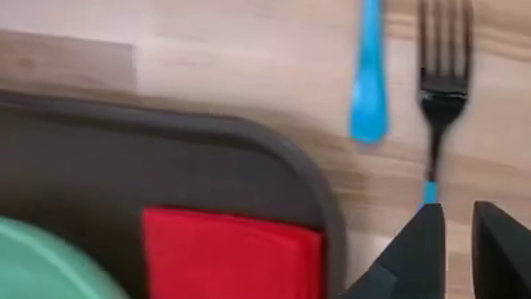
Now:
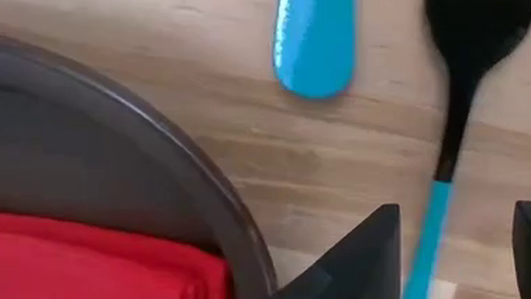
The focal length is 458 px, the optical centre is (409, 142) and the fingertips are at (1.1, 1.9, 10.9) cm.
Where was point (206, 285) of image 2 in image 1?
[311, 247]
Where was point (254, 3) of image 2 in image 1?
[339, 99]
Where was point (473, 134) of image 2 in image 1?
[445, 159]
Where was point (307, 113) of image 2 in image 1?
[365, 152]
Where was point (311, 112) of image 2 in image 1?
[367, 151]
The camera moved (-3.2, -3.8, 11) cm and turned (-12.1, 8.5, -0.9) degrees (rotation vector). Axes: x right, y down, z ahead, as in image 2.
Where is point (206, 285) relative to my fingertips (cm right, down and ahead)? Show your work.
Match in image 1: (311, 247)
Lens distortion: small
Corrected for the turn = (311, 247) rotated by (12.1, -8.5, 0.9) degrees = (239, 149)
Parallax in y = 149 - 285 = -136 px
Pixels from centre = 149 - 142 = 7 px
Depth = (focal length * move down - pixels from centre * move ahead) / parallax = (458 * (-3.8) - 7 * 11) / (-136) = (-1740.4 - 77) / (-136) = -1817.4 / (-136) = 13.4 cm
Right of the camera = (x - centre x) * depth / focal length = (206 - 409) * 13.4 / 458 = -5.9 cm
Down from the camera = (y - centre y) * depth / focal length = (285 - 142) * 13.4 / 458 = 4.2 cm
From the fingertips = (right, down, depth) - fingertips = (-5.9, 4.2, 13.4) - (1.1, 1.9, 10.9) = (-7.0, 2.3, 2.5) cm
Would closing now pinch that exact spot? no
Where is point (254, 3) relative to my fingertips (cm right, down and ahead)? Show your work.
Match in image 1: (339, 99)
Lens distortion: small, but there's too little parallax to triangulate reliably
Estimated depth: about 11.1 cm
Right of the camera = (x - centre x) * depth / focal length = (254 - 409) * 11.1 / 458 = -3.8 cm
Down from the camera = (y - centre y) * depth / focal length = (3 - 142) * 11.1 / 458 = -3.4 cm
From the fingertips = (right, down, depth) - fingertips = (-3.8, -3.4, 11.1) - (1.1, 1.9, 10.9) = (-4.9, -5.3, 0.2) cm
Would closing now pinch that exact spot? no
